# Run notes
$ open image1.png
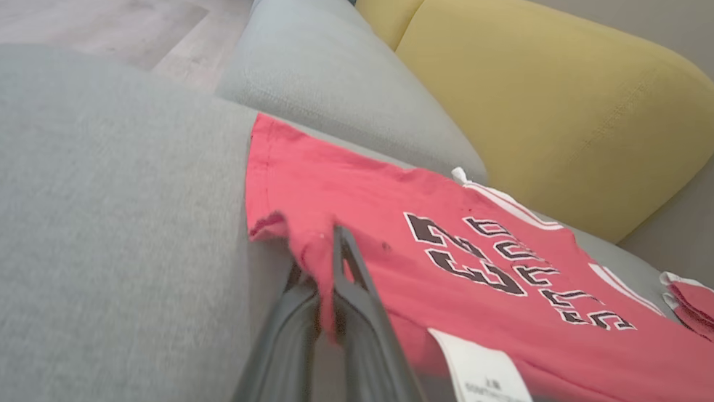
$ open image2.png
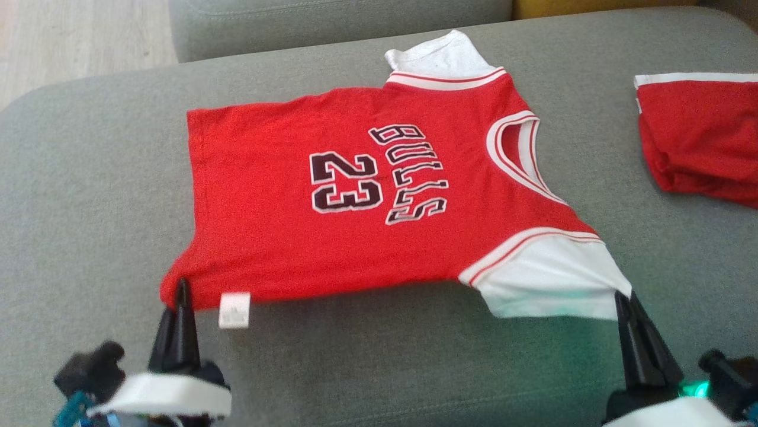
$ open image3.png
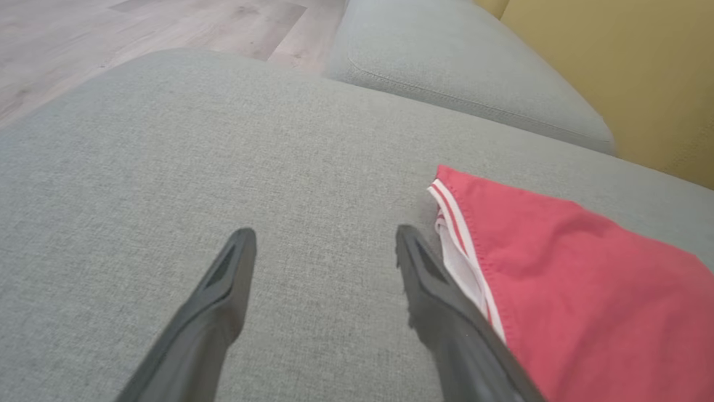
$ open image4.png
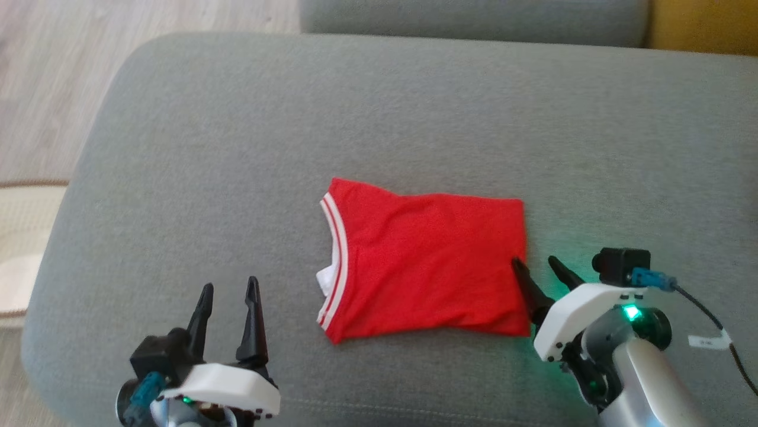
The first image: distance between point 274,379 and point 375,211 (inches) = 9.7
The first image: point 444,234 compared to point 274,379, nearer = point 274,379
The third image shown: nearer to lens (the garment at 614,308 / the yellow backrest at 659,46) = garment
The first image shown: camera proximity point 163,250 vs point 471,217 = point 163,250
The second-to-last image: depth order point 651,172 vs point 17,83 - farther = point 17,83
